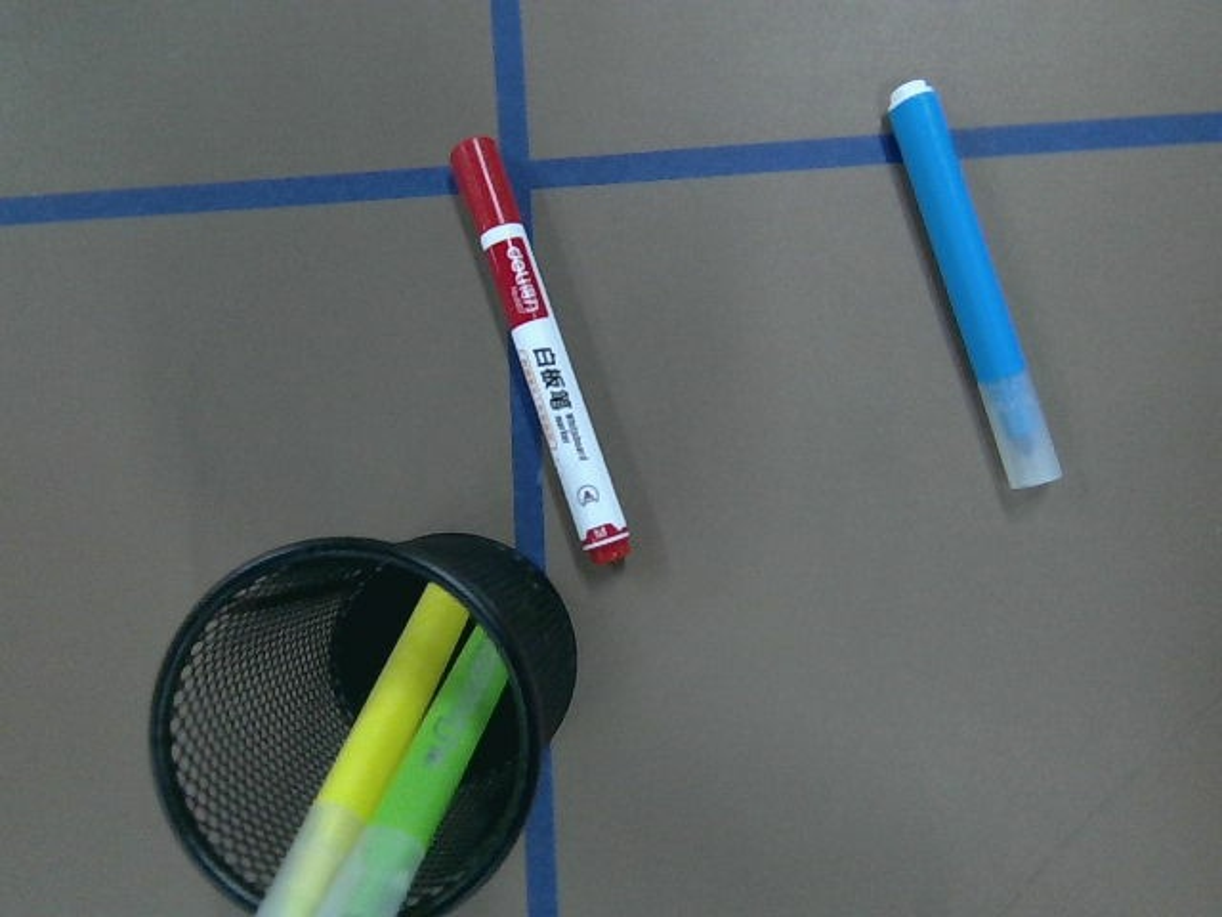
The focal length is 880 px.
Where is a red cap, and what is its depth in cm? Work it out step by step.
Position in the image: (485, 190)
Edge pixels: (468, 140), (498, 225)
Apparent span = √((498 - 468)² + (225 - 140)²) = 90 px
Physical span ≈ 3.0 cm
Depth = focal length × physical span / apparent span = 880 × 3.0 / 90 = 29.3 cm
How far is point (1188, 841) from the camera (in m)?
0.270
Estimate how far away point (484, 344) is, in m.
0.291
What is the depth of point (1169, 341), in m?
0.277
